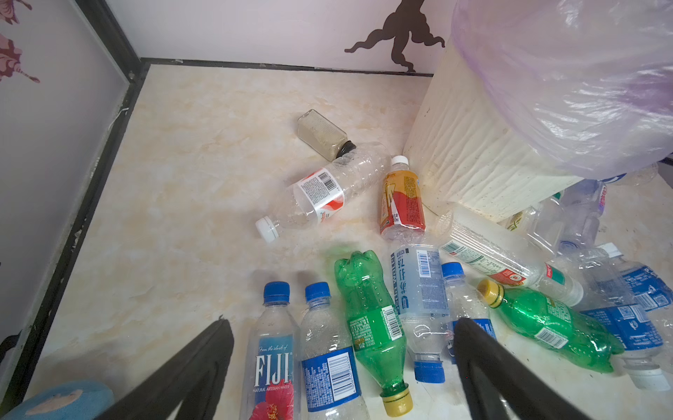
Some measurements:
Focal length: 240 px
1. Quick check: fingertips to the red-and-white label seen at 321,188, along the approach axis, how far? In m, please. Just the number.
0.230
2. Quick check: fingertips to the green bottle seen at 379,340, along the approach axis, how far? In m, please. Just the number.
0.097
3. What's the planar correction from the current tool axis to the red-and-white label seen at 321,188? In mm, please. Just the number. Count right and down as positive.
(-25, 41)
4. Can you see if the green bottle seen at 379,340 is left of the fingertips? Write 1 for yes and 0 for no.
0
